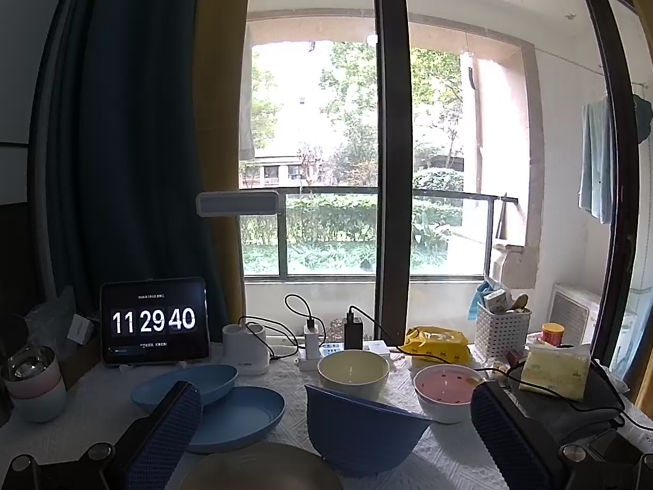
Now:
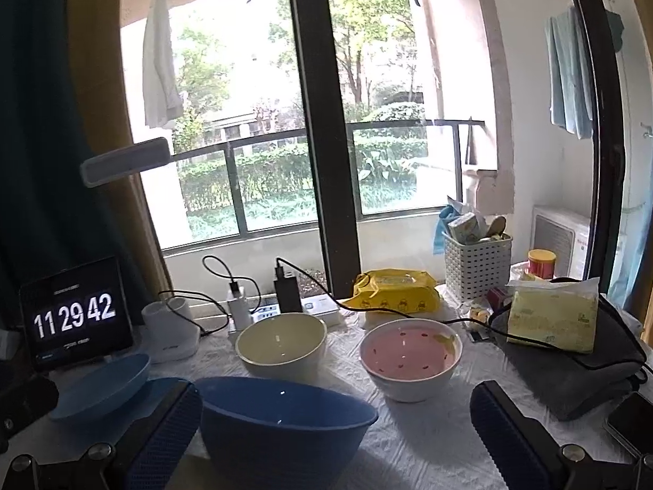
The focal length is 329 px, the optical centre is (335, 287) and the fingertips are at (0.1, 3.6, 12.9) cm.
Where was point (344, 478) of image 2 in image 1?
[400, 469]
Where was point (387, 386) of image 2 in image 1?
[432, 408]
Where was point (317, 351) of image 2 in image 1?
[382, 379]
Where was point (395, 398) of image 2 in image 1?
[436, 419]
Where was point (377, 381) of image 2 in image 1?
[425, 404]
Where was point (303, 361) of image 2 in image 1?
[373, 385]
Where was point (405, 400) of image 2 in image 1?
[443, 422]
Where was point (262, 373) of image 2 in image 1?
[342, 390]
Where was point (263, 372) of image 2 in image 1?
[342, 389]
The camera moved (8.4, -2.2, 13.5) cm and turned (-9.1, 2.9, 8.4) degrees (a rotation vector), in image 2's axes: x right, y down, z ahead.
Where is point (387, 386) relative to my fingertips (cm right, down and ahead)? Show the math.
In image 1: (432, 408)
Lens distortion: too large to triangulate
Depth ≈ 32.7 cm
Right of the camera ≈ 5.3 cm
Down from the camera ≈ 10.3 cm
Offset = (right, down, depth) - fingertips = (5.3, 10.3, 32.7) - (0.1, 3.6, 12.9) = (5.2, 6.7, 19.8) cm
Would the fingertips close on that exact spot? no
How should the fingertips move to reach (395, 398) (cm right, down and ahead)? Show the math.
In image 1: (436, 419)
Lens distortion: too large to triangulate
Depth ≈ 34.3 cm
Right of the camera ≈ 6.5 cm
Down from the camera ≈ 12.2 cm
Offset = (right, down, depth) - fingertips = (6.5, 12.2, 34.3) - (0.1, 3.6, 12.9) = (6.4, 8.6, 21.4) cm
Would the fingertips close on that exact spot? no
